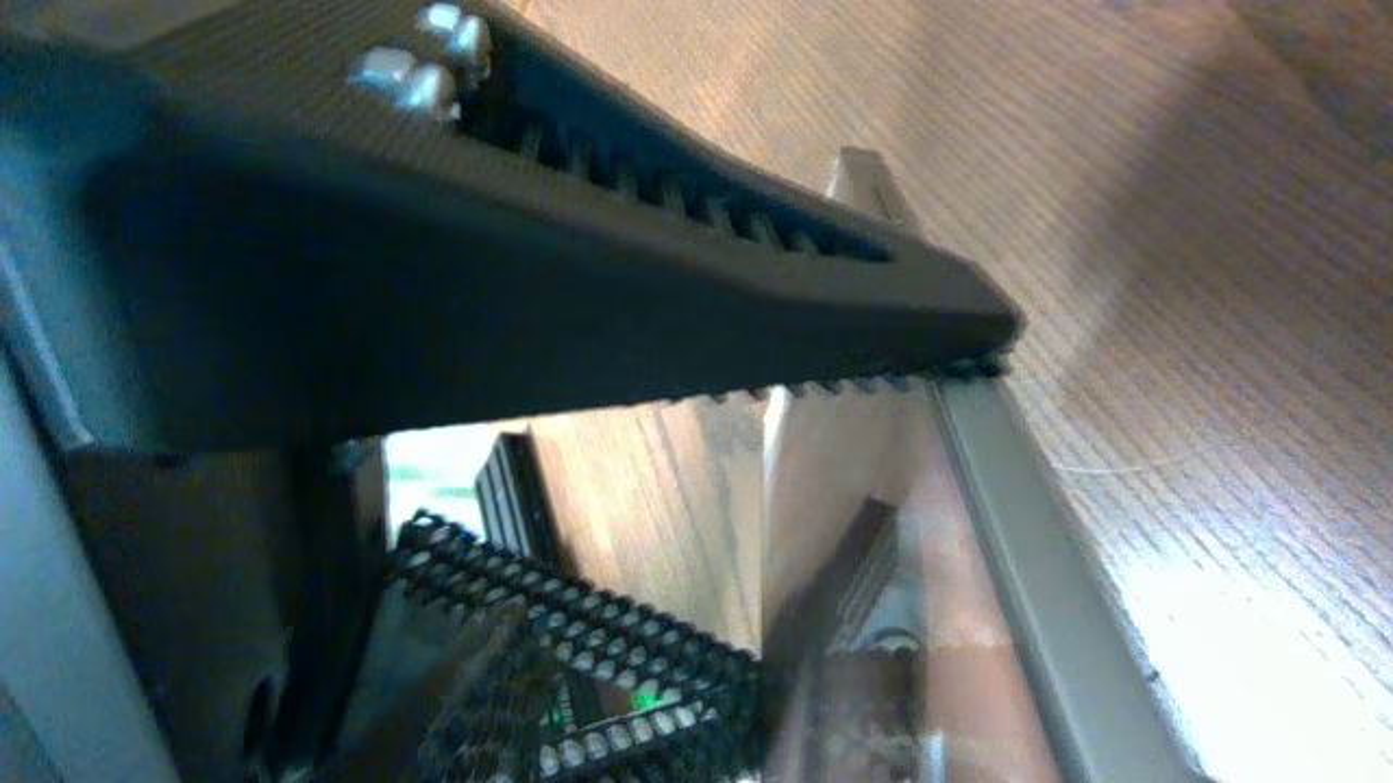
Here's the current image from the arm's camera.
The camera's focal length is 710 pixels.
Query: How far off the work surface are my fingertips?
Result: 152 millimeters.
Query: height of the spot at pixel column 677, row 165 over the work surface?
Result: 172 millimeters.
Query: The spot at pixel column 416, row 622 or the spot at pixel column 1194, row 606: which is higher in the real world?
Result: The spot at pixel column 416, row 622.
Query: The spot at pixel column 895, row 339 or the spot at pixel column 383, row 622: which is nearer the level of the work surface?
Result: The spot at pixel column 895, row 339.
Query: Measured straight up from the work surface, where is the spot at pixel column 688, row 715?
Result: 137 millimeters.
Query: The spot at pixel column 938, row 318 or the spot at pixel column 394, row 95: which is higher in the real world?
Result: The spot at pixel column 394, row 95.
